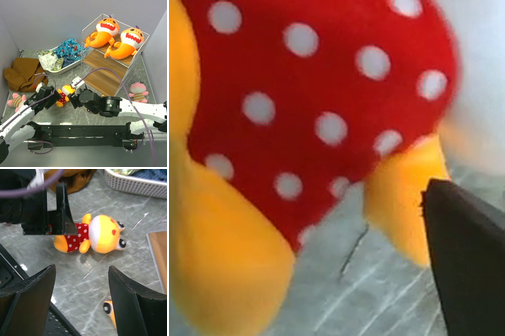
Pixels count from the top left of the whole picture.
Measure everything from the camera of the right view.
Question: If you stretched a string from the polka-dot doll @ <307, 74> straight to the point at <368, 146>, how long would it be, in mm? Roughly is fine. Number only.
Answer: 27

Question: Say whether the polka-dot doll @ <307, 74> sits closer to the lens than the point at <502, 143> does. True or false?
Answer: True.

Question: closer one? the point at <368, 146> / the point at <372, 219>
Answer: point at <368, 146>

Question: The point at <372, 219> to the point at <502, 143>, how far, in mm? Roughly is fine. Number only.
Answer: 47

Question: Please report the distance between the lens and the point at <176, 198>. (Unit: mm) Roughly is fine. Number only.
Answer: 152

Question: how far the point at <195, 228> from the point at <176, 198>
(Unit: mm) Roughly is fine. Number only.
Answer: 10

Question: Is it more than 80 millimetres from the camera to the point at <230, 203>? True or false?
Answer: True.

